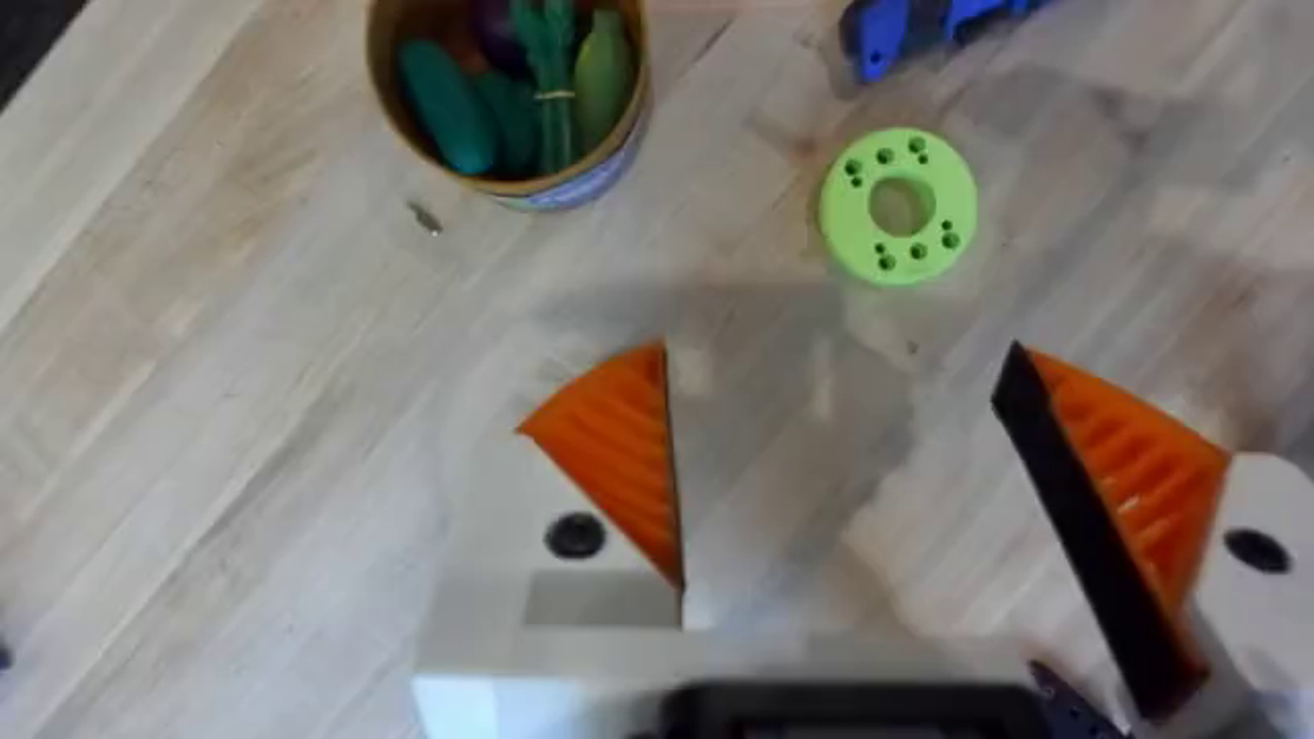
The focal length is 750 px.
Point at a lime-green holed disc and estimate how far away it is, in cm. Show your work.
Pixel: (910, 157)
Edges: (820, 206), (976, 206)
Apparent size = 976 - 820 = 156 px
Real size: about 8.7 cm
Distance = focal length * real size / apparent size = 750 * 8.7 / 156 = 41.8 cm
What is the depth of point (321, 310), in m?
0.48
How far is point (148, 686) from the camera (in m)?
0.48
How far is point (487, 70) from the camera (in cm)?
41.3
